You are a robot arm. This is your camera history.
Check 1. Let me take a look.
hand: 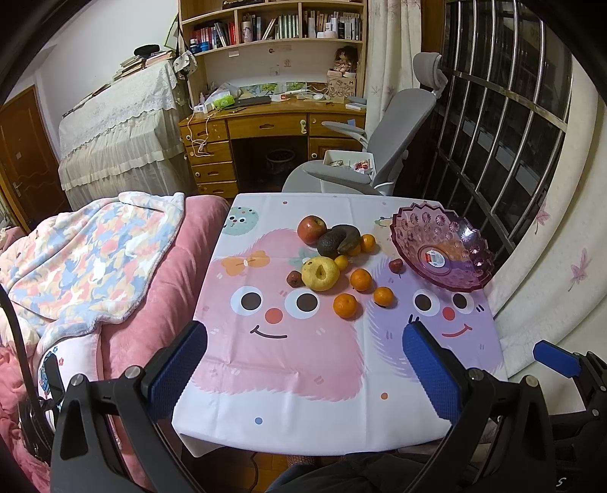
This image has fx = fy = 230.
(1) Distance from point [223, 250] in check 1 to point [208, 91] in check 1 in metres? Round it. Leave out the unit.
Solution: 1.61
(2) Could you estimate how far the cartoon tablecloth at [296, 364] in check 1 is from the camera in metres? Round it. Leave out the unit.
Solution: 0.37
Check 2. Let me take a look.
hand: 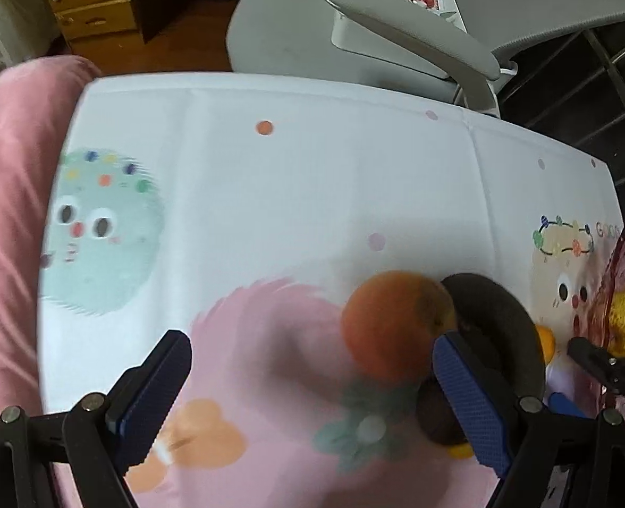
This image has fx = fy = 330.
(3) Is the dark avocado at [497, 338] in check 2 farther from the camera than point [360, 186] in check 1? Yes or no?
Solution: no
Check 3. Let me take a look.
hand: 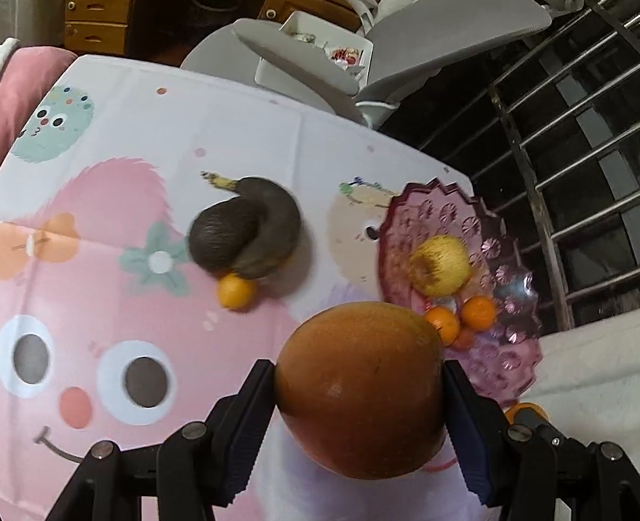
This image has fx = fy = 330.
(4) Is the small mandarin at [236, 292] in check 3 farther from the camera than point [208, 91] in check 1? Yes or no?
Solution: no
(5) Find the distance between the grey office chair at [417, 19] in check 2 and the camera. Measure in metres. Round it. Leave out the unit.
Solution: 0.26
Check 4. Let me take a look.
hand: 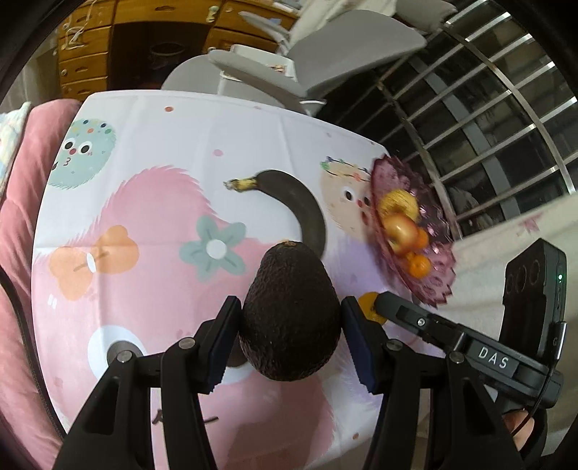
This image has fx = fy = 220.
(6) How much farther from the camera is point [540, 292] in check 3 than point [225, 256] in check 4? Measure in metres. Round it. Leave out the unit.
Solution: 0.27
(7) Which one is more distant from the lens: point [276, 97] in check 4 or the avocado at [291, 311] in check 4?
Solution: point [276, 97] in check 4
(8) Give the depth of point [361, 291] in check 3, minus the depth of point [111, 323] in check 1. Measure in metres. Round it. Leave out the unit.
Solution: -0.17
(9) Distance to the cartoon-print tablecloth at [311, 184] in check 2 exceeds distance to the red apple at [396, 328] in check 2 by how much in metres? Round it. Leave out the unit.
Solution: 0.06
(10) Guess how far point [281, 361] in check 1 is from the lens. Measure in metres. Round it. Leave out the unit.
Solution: 0.38
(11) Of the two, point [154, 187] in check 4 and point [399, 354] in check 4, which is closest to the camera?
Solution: point [399, 354] in check 4
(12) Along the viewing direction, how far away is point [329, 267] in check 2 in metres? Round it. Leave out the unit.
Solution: 0.21
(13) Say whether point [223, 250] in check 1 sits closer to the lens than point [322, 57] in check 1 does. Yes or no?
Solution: yes
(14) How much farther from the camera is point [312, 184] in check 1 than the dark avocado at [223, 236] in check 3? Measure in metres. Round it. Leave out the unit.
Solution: 0.82
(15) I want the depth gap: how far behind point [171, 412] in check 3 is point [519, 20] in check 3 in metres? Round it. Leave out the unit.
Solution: 0.14
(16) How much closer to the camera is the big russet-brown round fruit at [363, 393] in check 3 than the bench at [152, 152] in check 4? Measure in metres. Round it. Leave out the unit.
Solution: 0.14
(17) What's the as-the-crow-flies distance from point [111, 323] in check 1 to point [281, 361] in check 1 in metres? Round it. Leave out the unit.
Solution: 0.58
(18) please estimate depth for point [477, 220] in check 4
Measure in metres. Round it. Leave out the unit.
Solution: 0.43
